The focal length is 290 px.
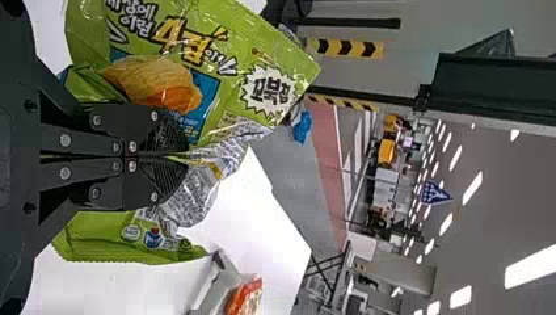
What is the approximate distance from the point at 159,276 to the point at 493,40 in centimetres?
177.0

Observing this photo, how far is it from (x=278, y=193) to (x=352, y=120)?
318.2 cm

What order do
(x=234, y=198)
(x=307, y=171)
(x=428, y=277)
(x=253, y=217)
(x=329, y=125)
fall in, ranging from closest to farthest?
1. (x=234, y=198)
2. (x=253, y=217)
3. (x=307, y=171)
4. (x=329, y=125)
5. (x=428, y=277)

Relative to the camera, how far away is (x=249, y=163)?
0.774 meters

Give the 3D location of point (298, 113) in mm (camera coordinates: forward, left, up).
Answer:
(2862, -202, 428)

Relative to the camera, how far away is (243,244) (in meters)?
0.850

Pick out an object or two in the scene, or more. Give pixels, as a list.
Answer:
- green snack bag (158, 82)

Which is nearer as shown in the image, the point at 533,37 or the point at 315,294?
the point at 533,37

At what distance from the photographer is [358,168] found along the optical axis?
784.9cm

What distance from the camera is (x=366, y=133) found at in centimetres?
772.8

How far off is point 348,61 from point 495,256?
185.91 inches

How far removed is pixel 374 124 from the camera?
850.0 centimetres

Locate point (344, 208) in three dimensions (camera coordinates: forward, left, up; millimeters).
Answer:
(7137, -1657, -1302)

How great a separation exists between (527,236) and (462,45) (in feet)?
12.526

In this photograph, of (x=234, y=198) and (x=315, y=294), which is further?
(x=315, y=294)

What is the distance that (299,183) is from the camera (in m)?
3.737

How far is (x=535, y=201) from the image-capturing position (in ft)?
13.834

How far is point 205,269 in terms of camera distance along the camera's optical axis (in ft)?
2.270
